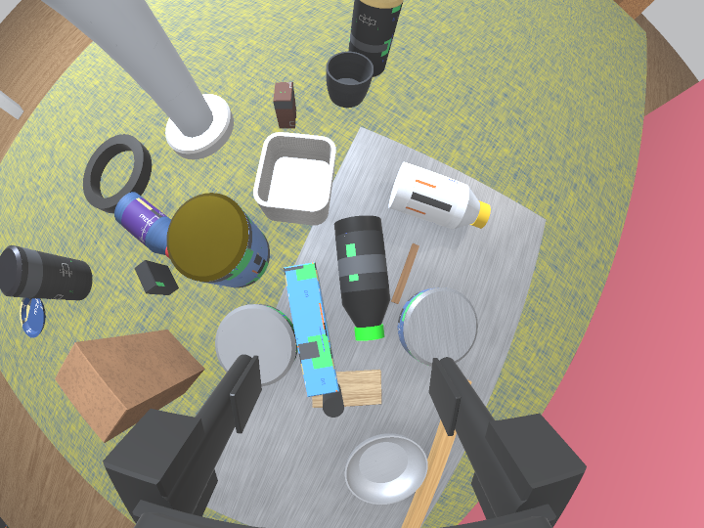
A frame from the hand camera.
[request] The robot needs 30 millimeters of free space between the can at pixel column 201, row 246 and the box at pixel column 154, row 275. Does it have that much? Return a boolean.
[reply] true
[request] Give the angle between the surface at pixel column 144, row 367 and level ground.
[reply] approximately 90 deg
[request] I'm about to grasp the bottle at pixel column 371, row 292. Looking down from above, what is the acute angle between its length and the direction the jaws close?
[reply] approximately 83 deg
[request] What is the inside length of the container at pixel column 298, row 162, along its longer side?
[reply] approximately 73 millimeters
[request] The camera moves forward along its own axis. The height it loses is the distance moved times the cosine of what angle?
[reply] approximately 8 deg
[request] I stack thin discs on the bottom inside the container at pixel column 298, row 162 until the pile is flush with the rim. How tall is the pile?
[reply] approximately 51 millimeters
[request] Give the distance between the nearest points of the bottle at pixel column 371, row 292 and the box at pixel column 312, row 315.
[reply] approximately 18 millimeters
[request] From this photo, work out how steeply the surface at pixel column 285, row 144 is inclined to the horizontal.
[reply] approximately 90 deg
